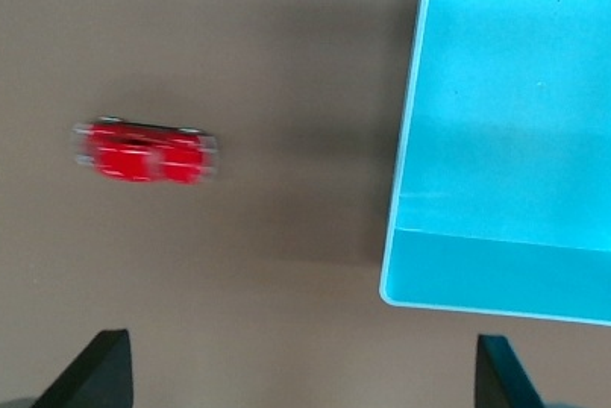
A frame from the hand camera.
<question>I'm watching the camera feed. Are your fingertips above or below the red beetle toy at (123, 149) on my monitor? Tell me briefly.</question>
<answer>In the picture, the fingertips are below the red beetle toy at (123, 149).</answer>
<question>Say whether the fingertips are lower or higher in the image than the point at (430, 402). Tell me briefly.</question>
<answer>The fingertips are higher in the image.</answer>
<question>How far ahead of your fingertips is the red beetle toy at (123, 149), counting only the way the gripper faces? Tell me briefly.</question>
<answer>33.9 centimetres.</answer>
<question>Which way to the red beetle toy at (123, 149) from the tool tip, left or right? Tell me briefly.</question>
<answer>My answer: left.</answer>
